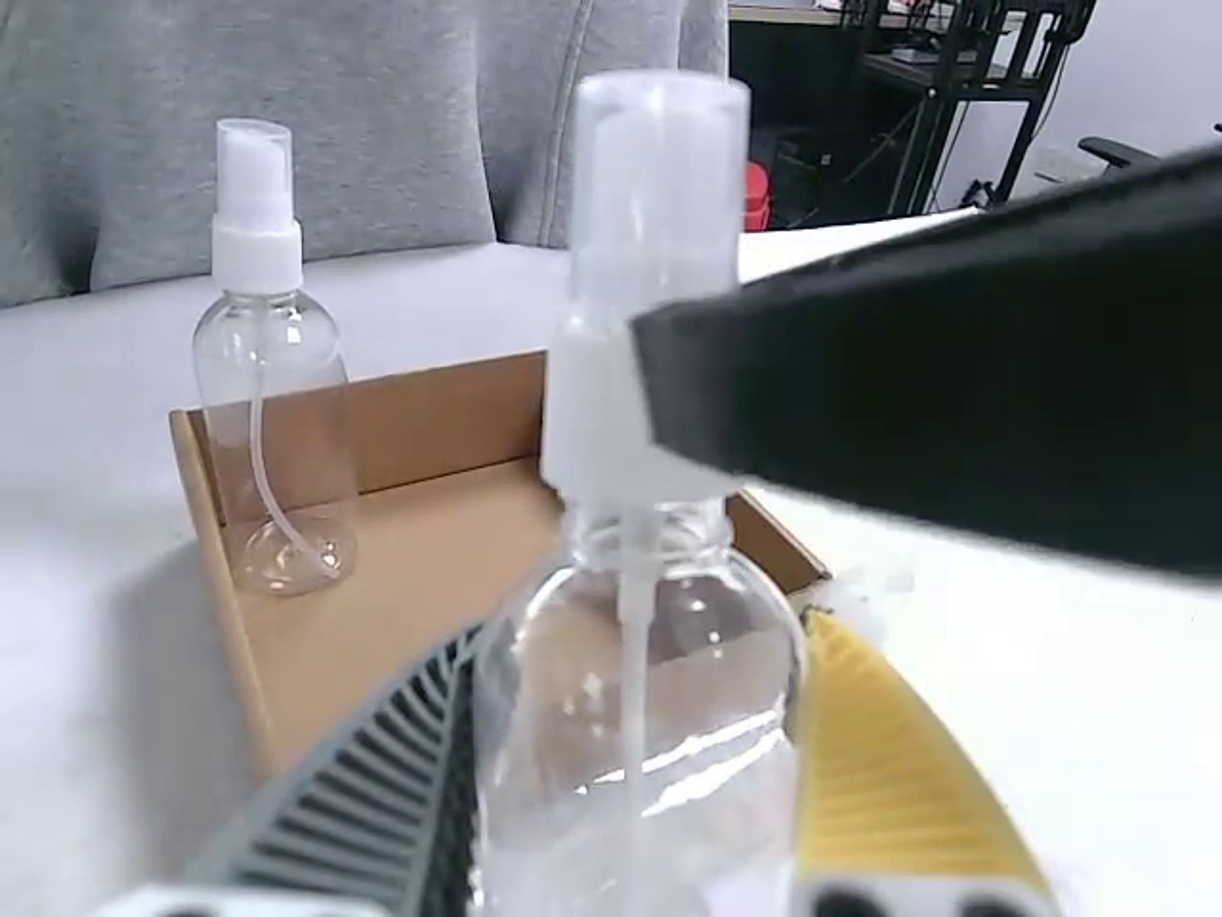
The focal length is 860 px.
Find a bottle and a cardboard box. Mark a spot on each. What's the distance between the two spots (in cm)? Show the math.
Bottle: pixel (270, 363), depth ≈ 23.7 cm
Cardboard box: pixel (455, 511), depth ≈ 32.7 cm
Offset in the image plane ≈ 5.7 cm
Depth offset = 32.7 − 23.7 = 9.0 cm
Total distance = √(offset in the image plane² + depth offset²) = √(5.7² + 9.0²) = 10.7 cm
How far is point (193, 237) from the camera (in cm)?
41.2
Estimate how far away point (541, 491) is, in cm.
34.2
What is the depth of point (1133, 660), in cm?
30.6
